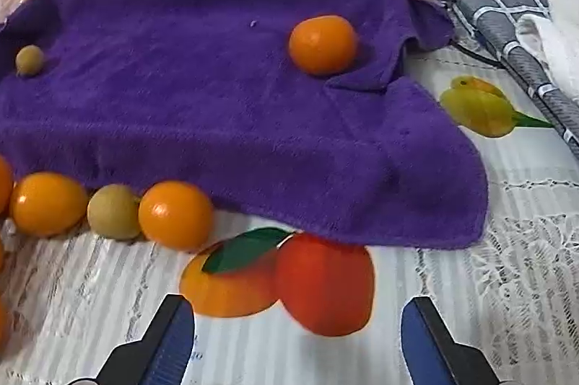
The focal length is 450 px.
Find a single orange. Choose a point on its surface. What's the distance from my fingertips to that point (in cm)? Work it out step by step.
Where the fingertips would meet: pixel (301, 314), depth ≈ 12.9 cm
Single orange: pixel (322, 44), depth ≈ 25.6 cm
Ahead = object depth − fingertip depth = 25.6 − 12.9 = 12.7 cm
Right of the fingertips ≈ 1.4 cm
Down from the fingertips ≈ -12.5 cm
Distance = √(ahead² + right² + down²) = √(12.7² + 1.4² + (-12.5)²) = 17.9 cm
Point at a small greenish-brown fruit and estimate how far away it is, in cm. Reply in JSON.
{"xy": [114, 211], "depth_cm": 18.9}
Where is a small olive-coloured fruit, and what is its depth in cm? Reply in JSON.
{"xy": [29, 60], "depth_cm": 28.9}
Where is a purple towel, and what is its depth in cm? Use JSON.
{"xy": [181, 105], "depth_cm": 26.3}
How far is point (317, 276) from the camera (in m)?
0.187
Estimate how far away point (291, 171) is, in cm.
19.4
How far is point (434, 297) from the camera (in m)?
0.178
